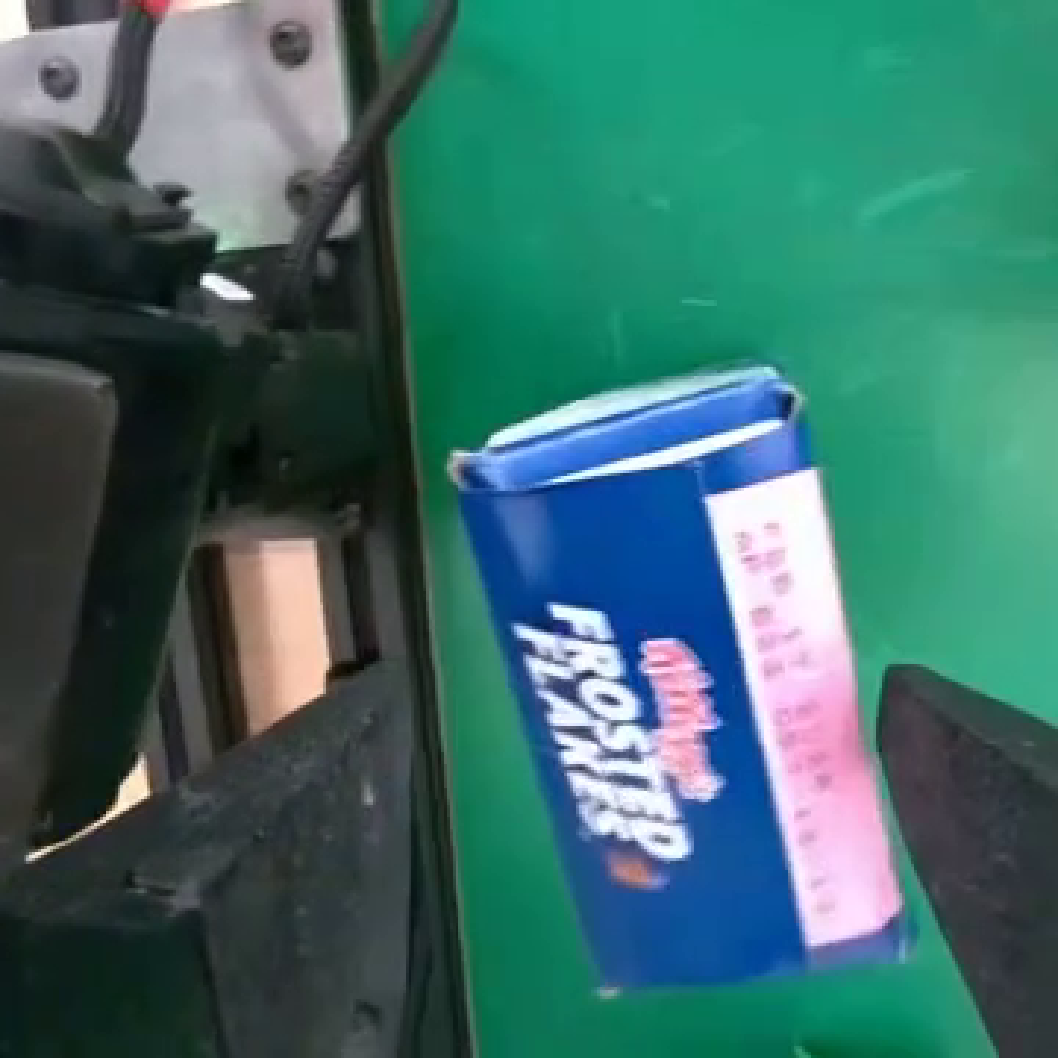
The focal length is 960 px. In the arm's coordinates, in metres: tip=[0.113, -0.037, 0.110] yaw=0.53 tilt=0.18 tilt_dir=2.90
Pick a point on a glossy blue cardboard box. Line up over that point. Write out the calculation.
Glossy blue cardboard box: pixel (686, 677)
Where the gripper would land: (649, 704)
Error right in the image ≈ 0.005 m
Error up in the image ≈ 0.004 m
Image right, in the arm's axes = (cos(yaw), sin(yaw)) = (cos(0.53), sin(0.53)) = (0.863, 0.506)
Image up, in the arm's axes = (-sin(yaw), cos(yaw)) = (-0.506, 0.863)
Move = error right × image right + error up × image up = 0.005 × (0.863, 0.506) + 0.004 × (-0.506, 0.863) = (0.002, 0.006) m
Goal = tip + move = (0.113, -0.037) + (0.002, 0.006) = (0.115, -0.031) m
Length of the move = √(0.002² + 0.006²) = 0.006 m
Already lined up (within 0.02 m)? 0.006 < 0.02, so yes
